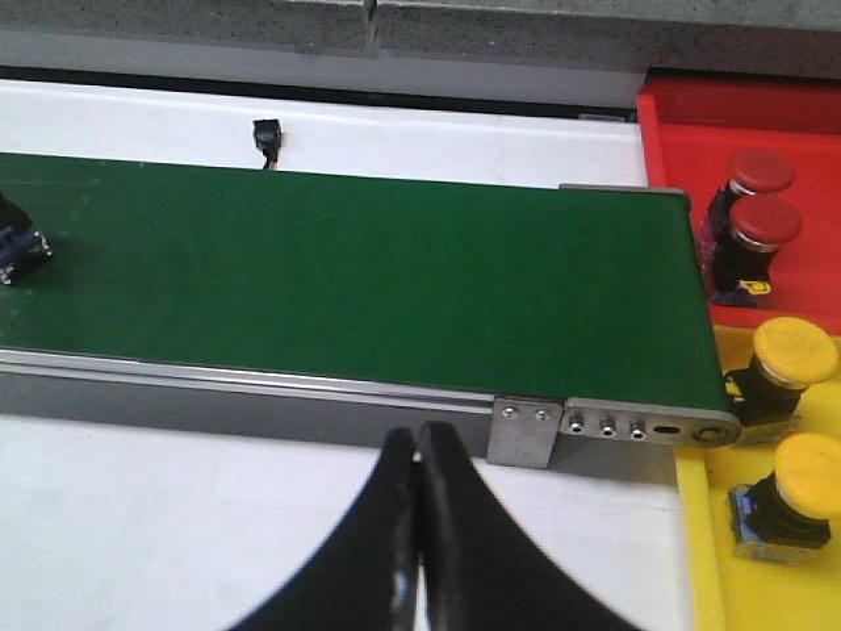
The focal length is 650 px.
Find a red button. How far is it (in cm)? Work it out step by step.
Pixel: (760, 170)
Edge pixels: (731, 170), (793, 170)
Apparent span = 793 - 731 = 62 px
True span: about 3.5 cm
Distance from the camera = focal length * true span / apparent span = 650 * 3.5 / 62 = 36.7 cm
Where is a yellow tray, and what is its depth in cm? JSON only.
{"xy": [743, 594], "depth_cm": 30.9}
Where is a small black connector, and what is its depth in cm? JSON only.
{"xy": [267, 130], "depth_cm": 52.3}
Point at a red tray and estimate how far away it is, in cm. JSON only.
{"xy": [697, 121], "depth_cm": 53.3}
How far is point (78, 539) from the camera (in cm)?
33.7
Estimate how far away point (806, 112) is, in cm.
51.5
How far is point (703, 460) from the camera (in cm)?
32.1
